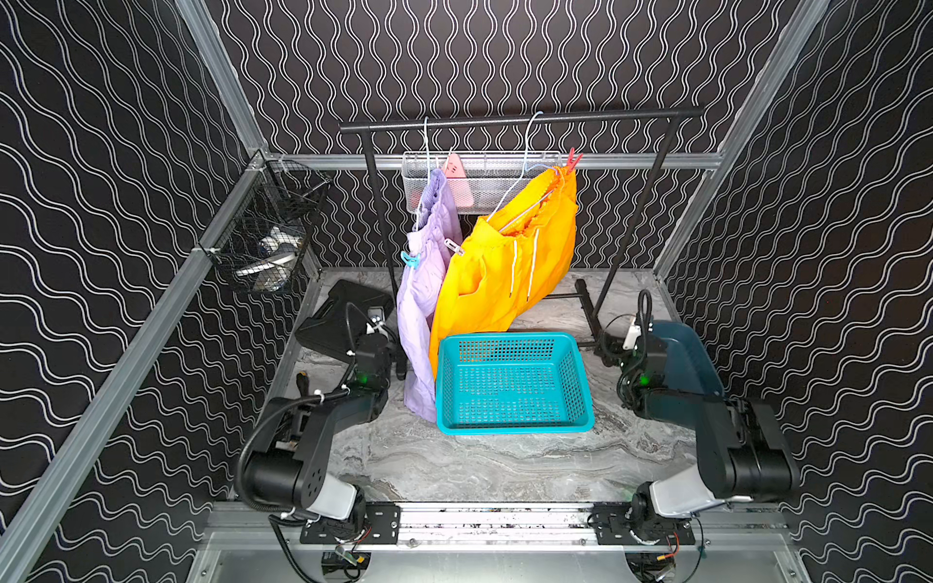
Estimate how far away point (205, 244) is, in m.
0.728
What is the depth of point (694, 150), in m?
0.945
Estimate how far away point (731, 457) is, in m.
0.460
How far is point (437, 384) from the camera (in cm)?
85.3
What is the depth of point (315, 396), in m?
0.535
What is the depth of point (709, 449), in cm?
48.6
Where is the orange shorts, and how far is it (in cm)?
(510, 263), 80.1 cm
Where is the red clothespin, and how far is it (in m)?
(572, 162), 0.791 m
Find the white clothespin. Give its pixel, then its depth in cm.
(447, 242), 62.9 cm
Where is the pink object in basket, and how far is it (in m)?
(458, 185), 0.879 m
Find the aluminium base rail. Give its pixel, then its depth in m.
(441, 543), 0.750 m
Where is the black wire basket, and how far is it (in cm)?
(259, 248), 86.2 cm
